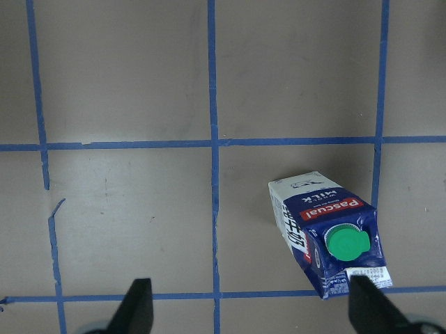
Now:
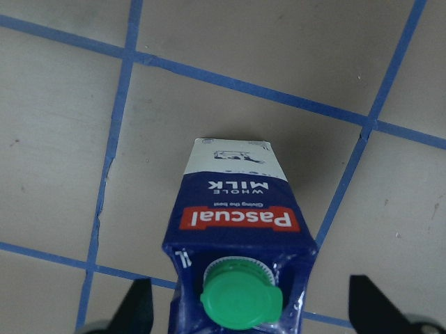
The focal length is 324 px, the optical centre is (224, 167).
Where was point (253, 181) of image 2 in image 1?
[326, 192]
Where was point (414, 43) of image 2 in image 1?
[388, 84]
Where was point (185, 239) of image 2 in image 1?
[310, 223]
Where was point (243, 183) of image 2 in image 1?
[321, 194]
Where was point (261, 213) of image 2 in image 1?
[341, 203]
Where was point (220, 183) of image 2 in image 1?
[308, 197]
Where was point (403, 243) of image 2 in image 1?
[432, 214]
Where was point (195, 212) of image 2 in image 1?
[306, 212]
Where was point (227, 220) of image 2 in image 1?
[325, 210]
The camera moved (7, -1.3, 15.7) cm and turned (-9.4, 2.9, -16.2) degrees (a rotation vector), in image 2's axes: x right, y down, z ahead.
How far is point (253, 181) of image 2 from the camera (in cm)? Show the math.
In image 1: (326, 192)
Lens distortion: small
Corrected for the turn = (326, 192) rotated by (9.4, -2.9, 16.2) degrees = (305, 164)
Parallax in x = 305 - 253 = 52 px
Pixels from centre = 305 - 224 = 81 px
Depth = (focal length * move right - pixels from centre * move ahead) / parallax = (324 * 7 - 81 * 15.7) / 52 = (2268 - 1271.7) / 52 = 996.3 / 52 = 19.2 cm
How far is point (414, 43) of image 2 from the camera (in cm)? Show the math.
In image 1: (388, 84)
Lens distortion: small
Corrected for the turn = (388, 84) rotated by (9.4, -2.9, 16.2) degrees = (399, 77)
Parallax in y = 77 - 43 = 34 px
Pixels from centre = 77 - 167 = -90 px
Depth = (focal length * move down - pixels from centre * move ahead) / parallax = (324 * (-1.3) - (-90) * 15.7) / 34 = (-421.2 - (-1413)) / 34 = 991.8 / 34 = 29.2 cm
